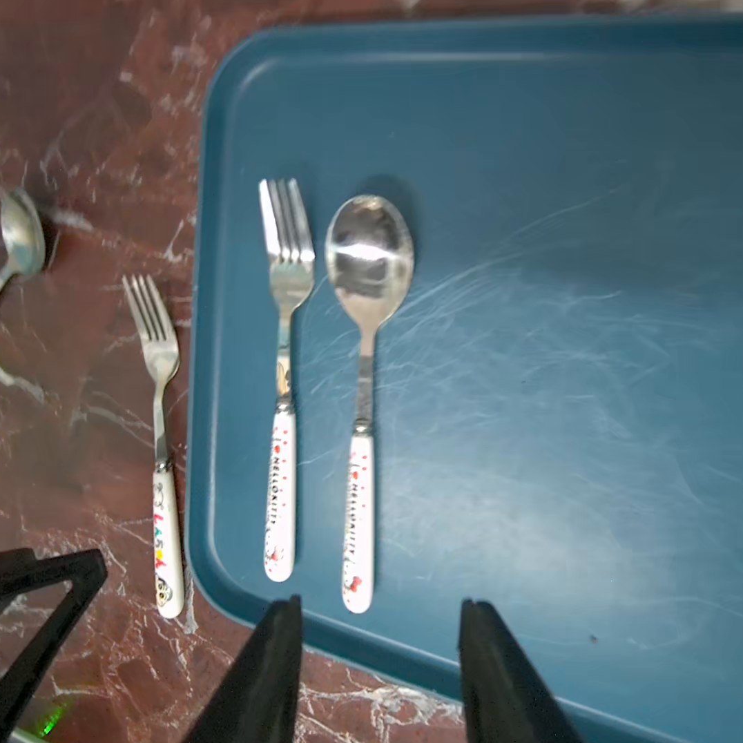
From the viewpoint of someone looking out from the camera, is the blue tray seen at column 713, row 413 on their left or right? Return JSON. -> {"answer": "right"}
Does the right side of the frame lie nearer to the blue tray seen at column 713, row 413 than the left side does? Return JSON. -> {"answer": "yes"}
